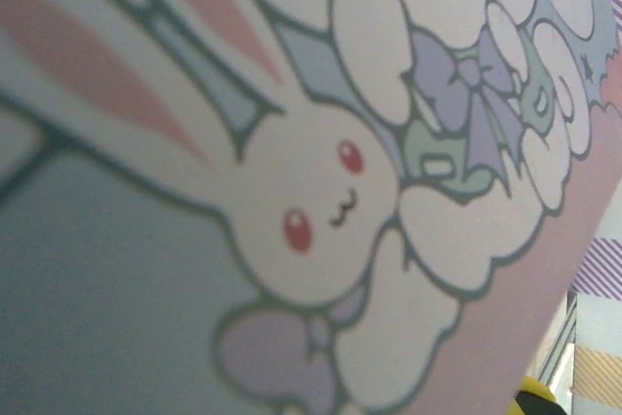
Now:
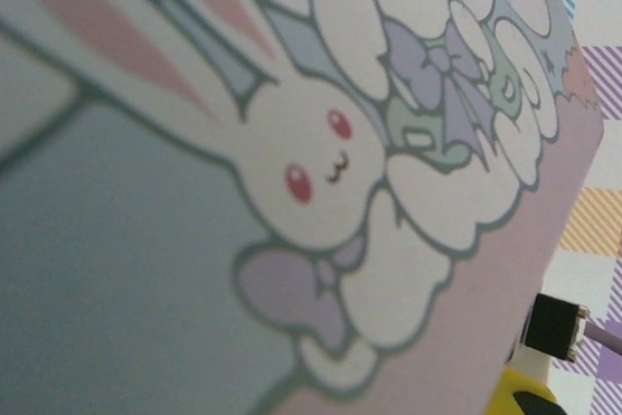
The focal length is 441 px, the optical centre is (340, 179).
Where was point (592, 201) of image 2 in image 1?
out of view
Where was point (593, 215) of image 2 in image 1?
out of view
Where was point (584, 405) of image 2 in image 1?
out of view
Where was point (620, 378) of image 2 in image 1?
out of view
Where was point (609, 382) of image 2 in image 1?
out of view
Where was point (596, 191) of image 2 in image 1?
out of view
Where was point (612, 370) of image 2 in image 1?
out of view
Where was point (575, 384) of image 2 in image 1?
out of view
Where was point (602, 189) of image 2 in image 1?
out of view
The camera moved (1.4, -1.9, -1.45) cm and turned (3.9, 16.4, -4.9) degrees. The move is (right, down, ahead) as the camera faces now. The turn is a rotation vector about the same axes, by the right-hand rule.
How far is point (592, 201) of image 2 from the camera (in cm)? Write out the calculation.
In image 1: out of view, so can't triangulate
Estimated depth ≈ 56.9 cm
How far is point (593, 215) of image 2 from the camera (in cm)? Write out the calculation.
In image 1: out of view, so can't triangulate
Estimated depth ≈ 57.1 cm
